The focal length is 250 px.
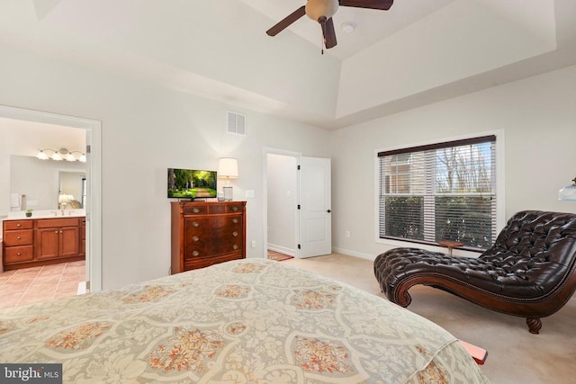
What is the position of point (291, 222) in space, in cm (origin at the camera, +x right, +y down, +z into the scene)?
(7, 65, 534)

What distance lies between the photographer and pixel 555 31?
7.98 ft

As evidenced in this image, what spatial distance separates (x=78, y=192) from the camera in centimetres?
530

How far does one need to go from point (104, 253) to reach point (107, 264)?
0.15 meters

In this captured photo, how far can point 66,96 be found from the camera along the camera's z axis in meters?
2.78

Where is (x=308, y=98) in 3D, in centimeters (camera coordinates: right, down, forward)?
(33, -154, 416)

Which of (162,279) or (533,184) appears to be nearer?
(162,279)

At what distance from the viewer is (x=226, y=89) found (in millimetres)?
3482

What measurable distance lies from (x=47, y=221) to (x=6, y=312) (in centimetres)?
457

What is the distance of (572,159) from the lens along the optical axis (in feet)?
9.62

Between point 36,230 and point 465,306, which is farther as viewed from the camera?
point 36,230

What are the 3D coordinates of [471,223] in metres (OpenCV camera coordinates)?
(2.69, 0.46, 3.71)

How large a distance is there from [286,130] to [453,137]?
2744mm

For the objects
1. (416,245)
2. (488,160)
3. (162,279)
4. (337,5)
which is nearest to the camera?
(162,279)

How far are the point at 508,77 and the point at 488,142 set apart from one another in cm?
83

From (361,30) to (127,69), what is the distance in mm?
2936

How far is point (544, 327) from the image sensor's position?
234cm

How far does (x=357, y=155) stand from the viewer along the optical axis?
5121 millimetres

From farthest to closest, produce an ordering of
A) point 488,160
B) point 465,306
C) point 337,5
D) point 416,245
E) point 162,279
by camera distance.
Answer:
1. point 416,245
2. point 488,160
3. point 465,306
4. point 337,5
5. point 162,279

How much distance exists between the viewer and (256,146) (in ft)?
14.4

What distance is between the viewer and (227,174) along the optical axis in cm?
375

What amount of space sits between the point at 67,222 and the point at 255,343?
5473 mm

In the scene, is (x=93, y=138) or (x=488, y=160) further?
(x=488, y=160)
